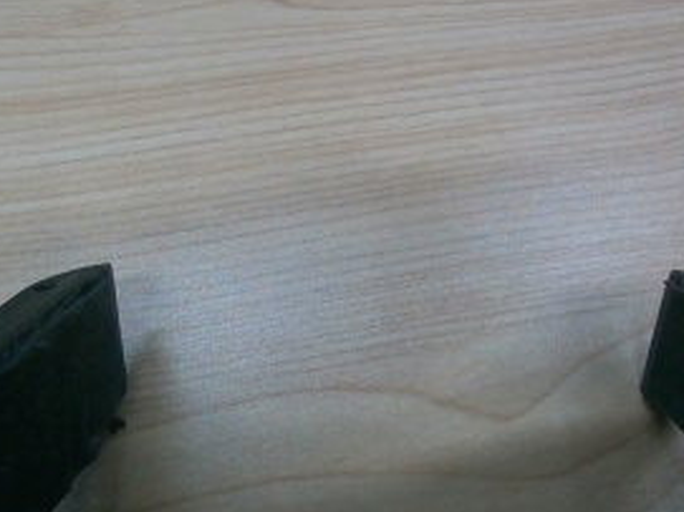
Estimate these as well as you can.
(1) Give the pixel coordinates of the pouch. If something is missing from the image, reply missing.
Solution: missing
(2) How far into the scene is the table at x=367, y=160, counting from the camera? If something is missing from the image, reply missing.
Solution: Around 12.6 cm.
